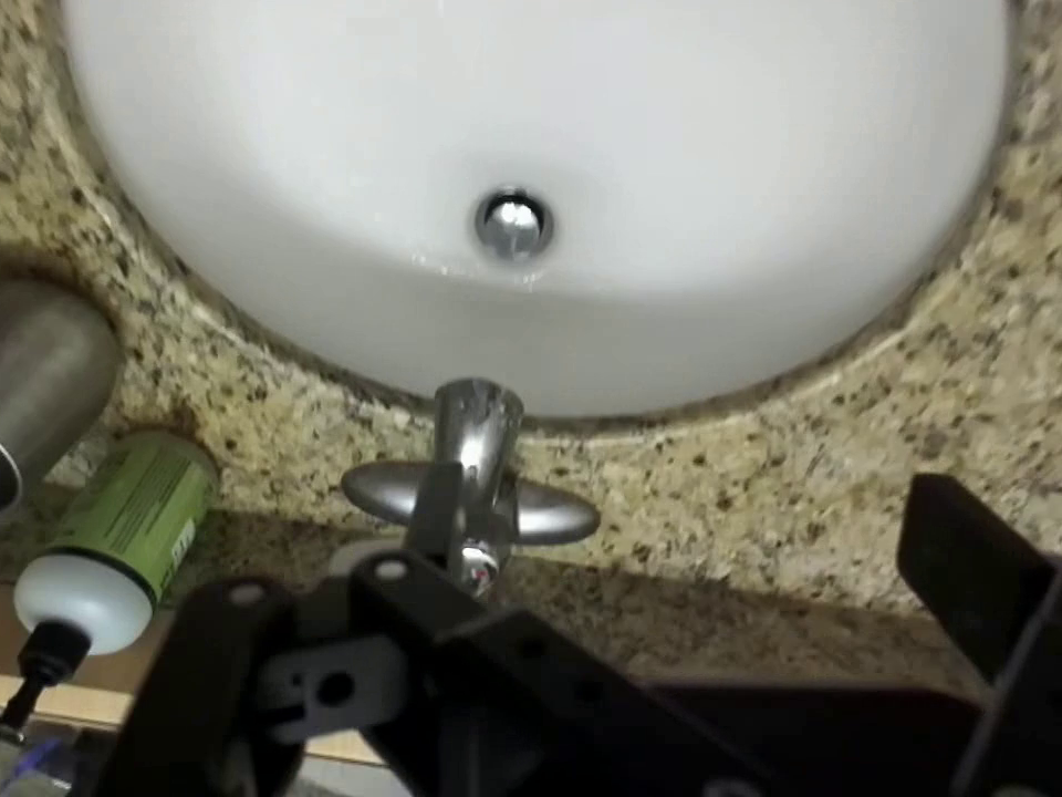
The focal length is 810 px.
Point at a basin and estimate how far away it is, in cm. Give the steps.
Pixel: (582, 200)
Opposite edges: (138, 208), (966, 208)
Span in pixels = 966 - 138 = 828 px
Actual span ≈ 40.0 cm
Distance from the camera = focal length · actual span / span in pixels = 810 · 40.0 / 828 = 39.1 cm
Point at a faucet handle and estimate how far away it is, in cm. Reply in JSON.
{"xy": [558, 518], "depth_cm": 49.4}
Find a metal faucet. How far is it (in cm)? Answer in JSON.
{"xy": [499, 510], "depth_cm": 44.9}
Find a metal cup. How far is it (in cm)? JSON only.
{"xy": [12, 358], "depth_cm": 38.6}
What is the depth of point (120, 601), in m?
0.413
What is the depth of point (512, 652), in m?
0.090
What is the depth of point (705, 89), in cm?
34.7
